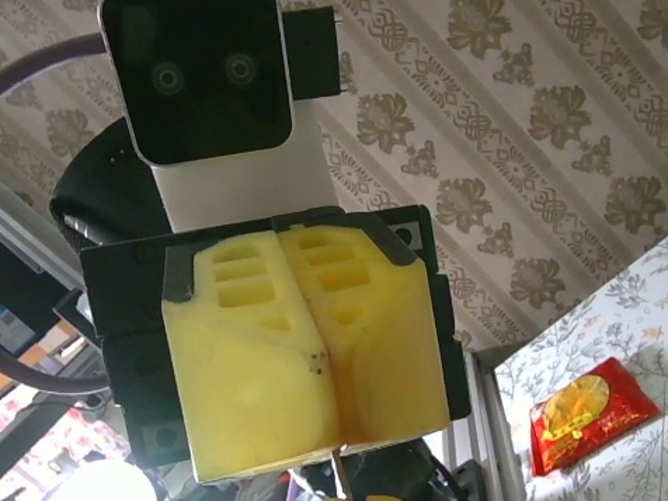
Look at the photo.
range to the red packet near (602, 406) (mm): 433
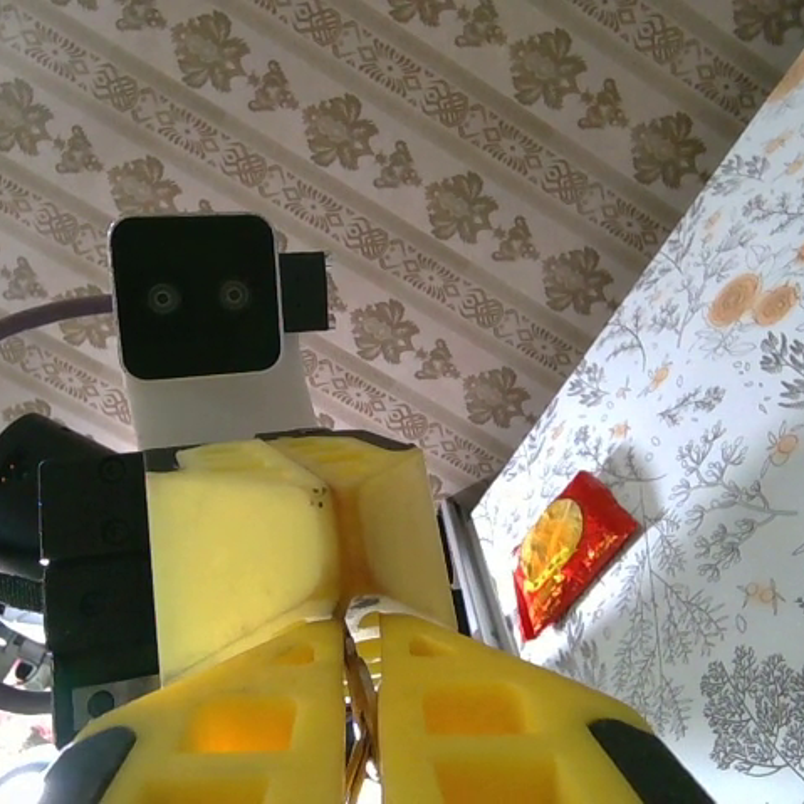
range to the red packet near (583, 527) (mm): 424
